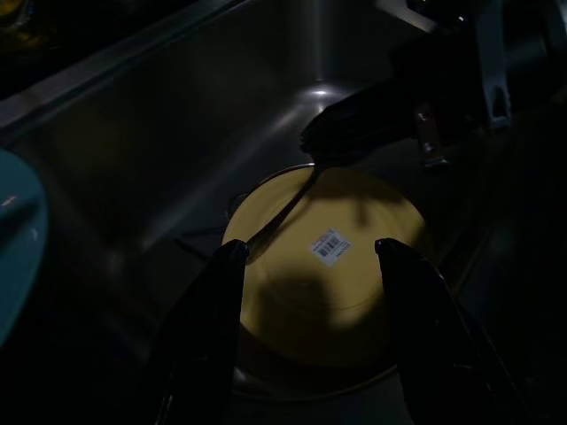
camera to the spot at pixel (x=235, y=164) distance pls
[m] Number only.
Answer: 0.527
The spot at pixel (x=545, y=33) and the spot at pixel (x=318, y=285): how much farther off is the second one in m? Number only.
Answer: 0.166
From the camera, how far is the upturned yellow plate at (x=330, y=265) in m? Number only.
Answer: 0.339
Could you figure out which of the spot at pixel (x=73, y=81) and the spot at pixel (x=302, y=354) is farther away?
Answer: spot at pixel (x=73, y=81)
